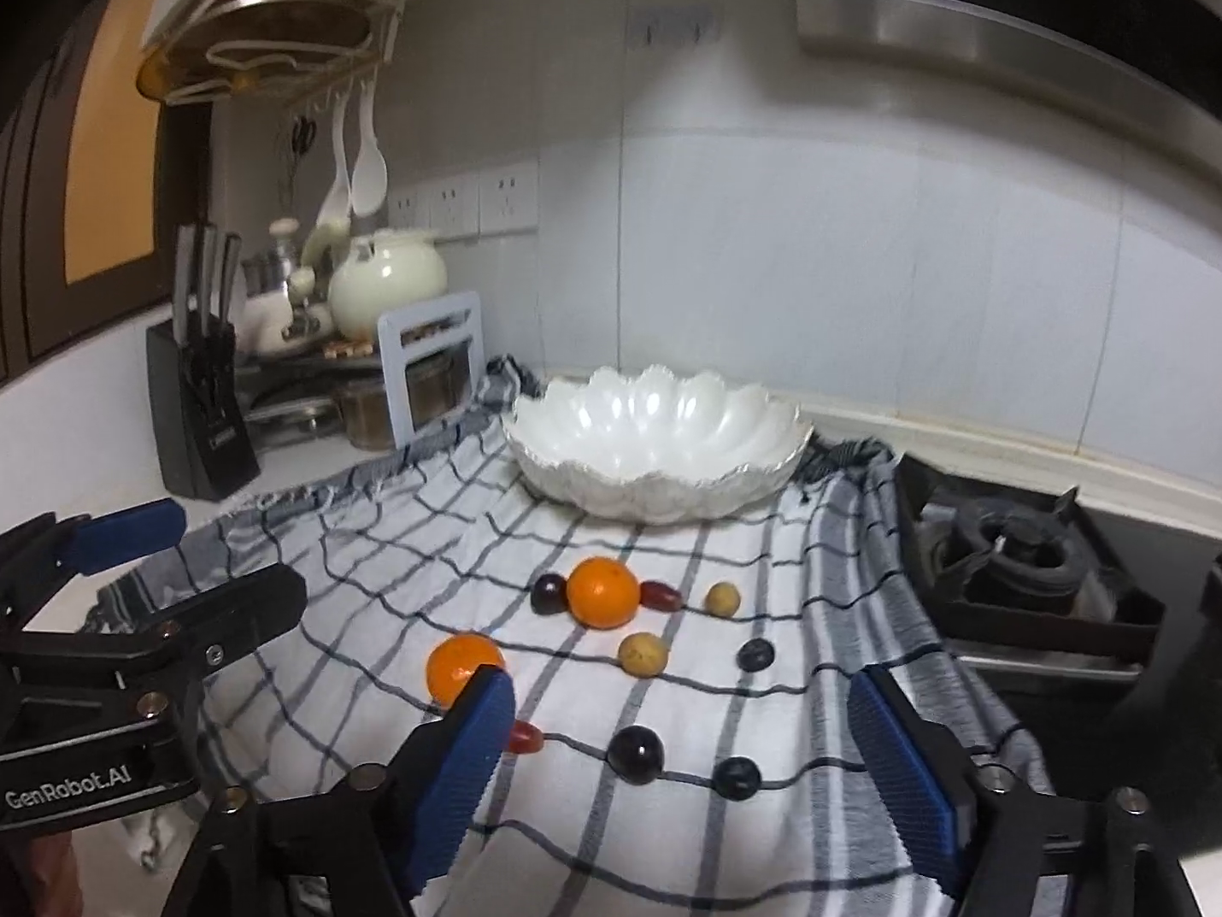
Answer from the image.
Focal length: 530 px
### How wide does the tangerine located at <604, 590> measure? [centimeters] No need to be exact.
4cm

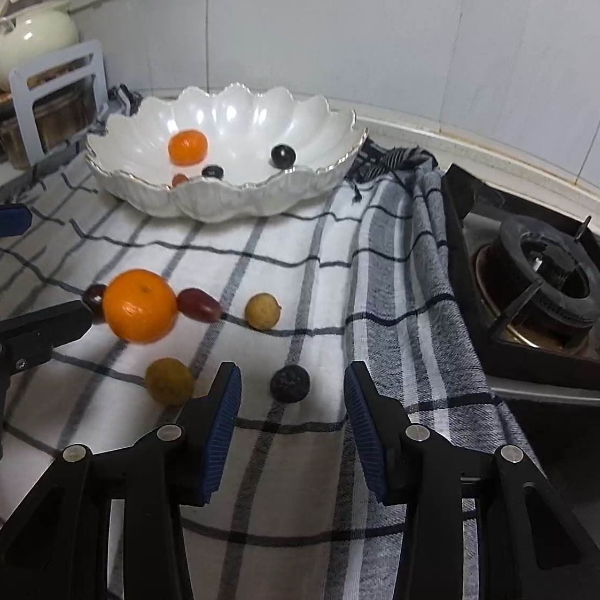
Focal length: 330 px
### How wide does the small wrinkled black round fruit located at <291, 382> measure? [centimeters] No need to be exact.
2cm

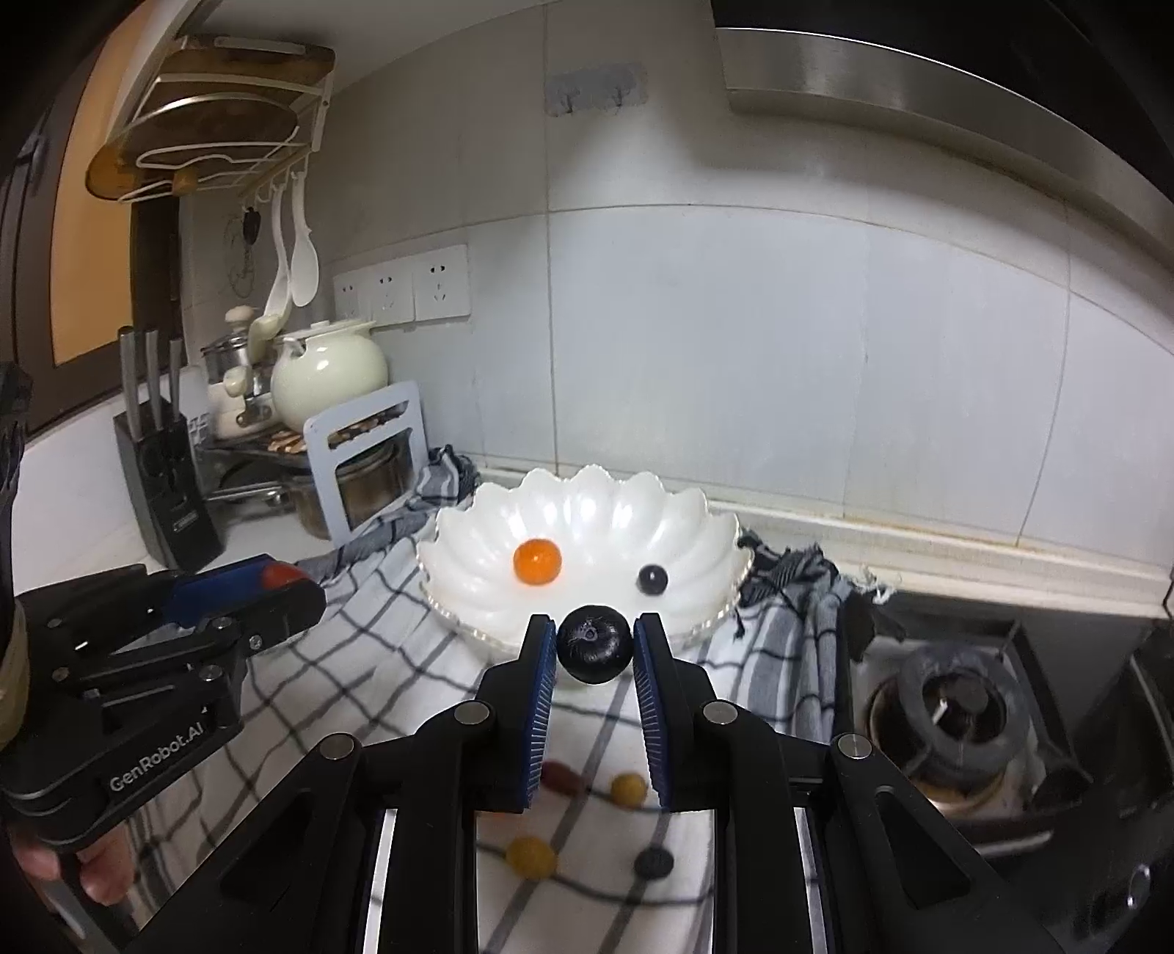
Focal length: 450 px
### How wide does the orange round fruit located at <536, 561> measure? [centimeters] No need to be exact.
4cm

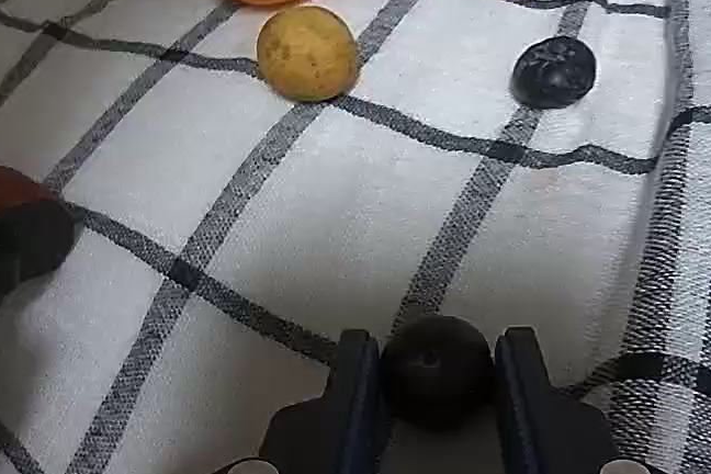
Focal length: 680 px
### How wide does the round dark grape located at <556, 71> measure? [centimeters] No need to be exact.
2cm

